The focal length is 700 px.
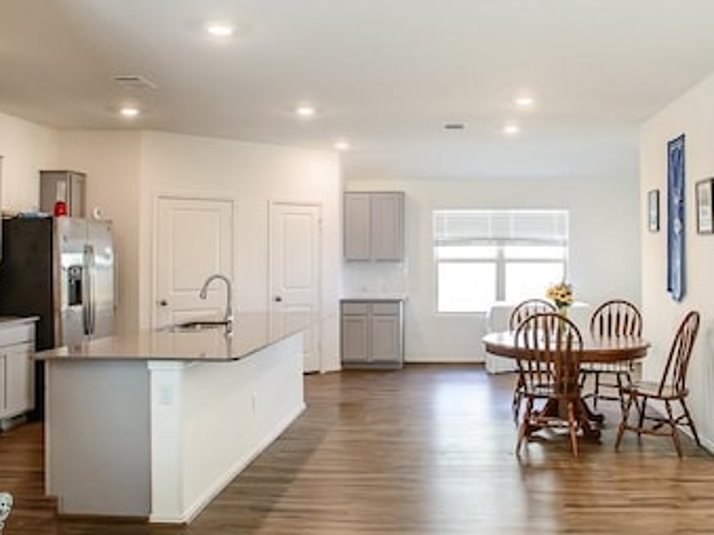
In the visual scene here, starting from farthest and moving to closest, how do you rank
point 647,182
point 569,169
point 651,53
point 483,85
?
1. point 569,169
2. point 647,182
3. point 483,85
4. point 651,53

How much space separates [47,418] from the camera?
3.88 meters

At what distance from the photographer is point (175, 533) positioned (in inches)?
141

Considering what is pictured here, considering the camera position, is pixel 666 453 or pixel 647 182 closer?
pixel 666 453

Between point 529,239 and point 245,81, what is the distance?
5.09 m

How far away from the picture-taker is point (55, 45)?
4.25 metres

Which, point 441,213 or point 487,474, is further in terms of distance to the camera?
point 441,213

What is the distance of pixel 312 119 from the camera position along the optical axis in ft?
20.6

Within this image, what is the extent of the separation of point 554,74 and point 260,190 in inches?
157

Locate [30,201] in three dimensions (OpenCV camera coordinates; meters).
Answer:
(-2.89, -0.61, 6.70)

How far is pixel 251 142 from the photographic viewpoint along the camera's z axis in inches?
299

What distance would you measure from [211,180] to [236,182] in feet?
0.88

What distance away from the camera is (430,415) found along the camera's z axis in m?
5.99

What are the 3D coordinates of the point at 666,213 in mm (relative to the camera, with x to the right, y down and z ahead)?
(2529, -437, 5438)

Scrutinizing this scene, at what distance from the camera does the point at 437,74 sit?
4.60 meters

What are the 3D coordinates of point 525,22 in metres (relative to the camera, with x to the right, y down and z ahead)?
(0.87, -1.27, 3.50)

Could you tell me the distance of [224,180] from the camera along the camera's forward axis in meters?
7.47

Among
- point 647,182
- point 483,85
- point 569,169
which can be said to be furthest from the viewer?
point 569,169

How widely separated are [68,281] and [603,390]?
4.97 meters

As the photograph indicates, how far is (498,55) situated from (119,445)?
3013 mm

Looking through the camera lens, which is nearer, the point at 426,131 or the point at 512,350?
the point at 512,350

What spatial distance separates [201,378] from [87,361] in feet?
1.85

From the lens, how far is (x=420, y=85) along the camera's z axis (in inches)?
193
